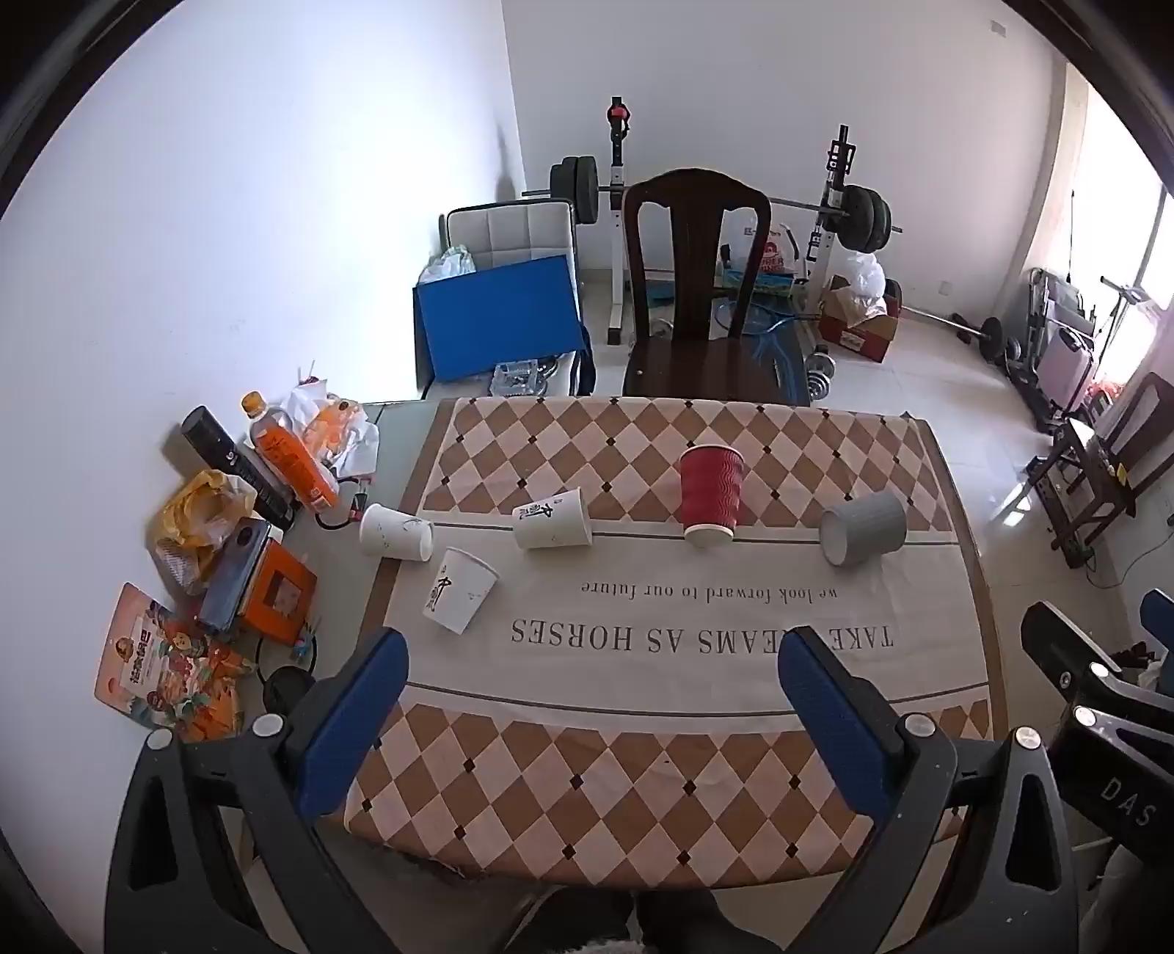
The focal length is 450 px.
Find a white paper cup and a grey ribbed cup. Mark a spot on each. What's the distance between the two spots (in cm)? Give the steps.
White paper cup: at (462, 581), depth ~ 49.6 cm
Grey ribbed cup: at (862, 528), depth ~ 47.9 cm
Gap in the image plane ~ 48.2 cm
Depth gap = 49.6 - 47.9 = 1.7 cm
Total distance = sqrt(gap in the image plane**2 + depth gap**2) = sqrt(48.2**2 + 1.7**2) = 48.2 cm
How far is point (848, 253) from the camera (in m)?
1.650
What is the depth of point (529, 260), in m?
1.128
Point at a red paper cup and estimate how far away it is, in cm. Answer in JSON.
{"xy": [711, 468], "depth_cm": 54.6}
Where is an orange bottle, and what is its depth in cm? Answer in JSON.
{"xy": [271, 428], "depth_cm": 49.0}
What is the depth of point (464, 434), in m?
0.706
